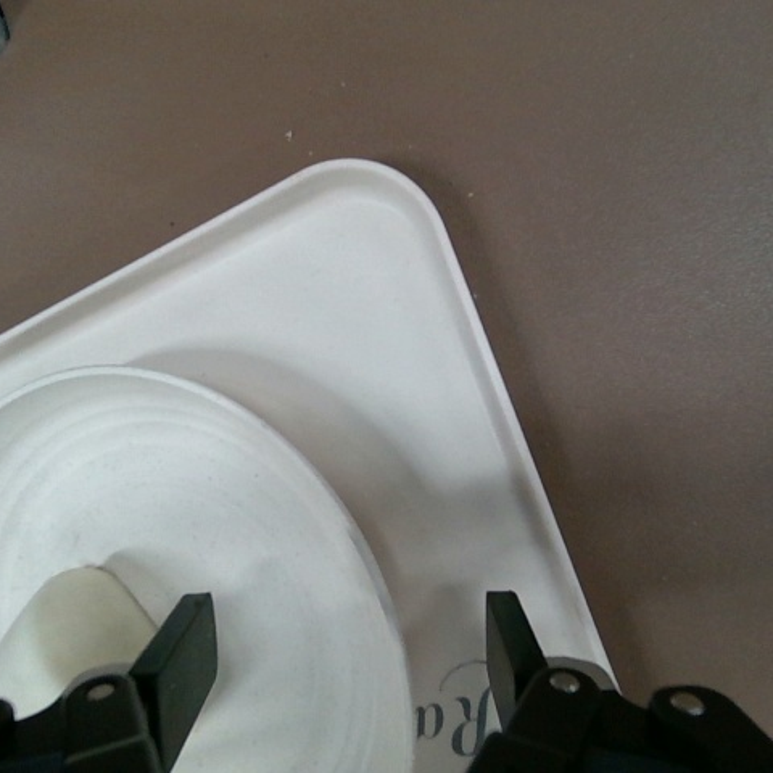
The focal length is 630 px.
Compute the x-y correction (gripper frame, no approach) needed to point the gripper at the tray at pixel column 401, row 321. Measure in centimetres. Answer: right by 1.5 cm, then up by 7.7 cm
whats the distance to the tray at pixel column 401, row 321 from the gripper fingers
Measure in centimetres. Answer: 8.5 cm
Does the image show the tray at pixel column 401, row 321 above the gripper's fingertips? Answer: yes
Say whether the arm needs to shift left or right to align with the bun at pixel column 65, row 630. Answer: left
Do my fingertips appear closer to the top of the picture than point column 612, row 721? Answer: yes
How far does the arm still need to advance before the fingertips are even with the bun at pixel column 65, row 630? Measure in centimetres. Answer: 2.4 cm
